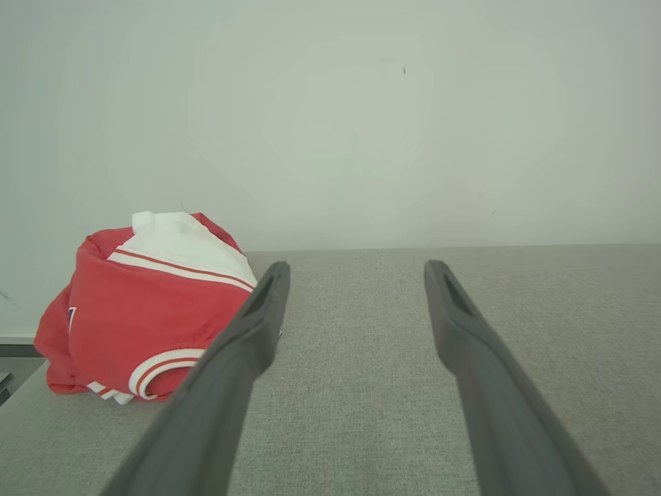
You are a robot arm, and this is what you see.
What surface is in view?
A grey, fabric-like surface.

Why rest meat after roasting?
Resting lets the juices settle so the meat stays moist when it's cut.

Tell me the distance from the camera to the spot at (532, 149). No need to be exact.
58 cm

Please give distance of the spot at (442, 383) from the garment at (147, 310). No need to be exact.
24 cm

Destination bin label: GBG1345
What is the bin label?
The destination bin label is GBG1345.

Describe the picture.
A crumpled red and white garment lies at the left of a grey surface in front of a pale wall, with two dark gripper fingers reaching in from below.

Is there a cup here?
No, there isn't.

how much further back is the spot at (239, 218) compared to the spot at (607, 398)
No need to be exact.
42 cm

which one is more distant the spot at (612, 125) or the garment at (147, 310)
the spot at (612, 125)

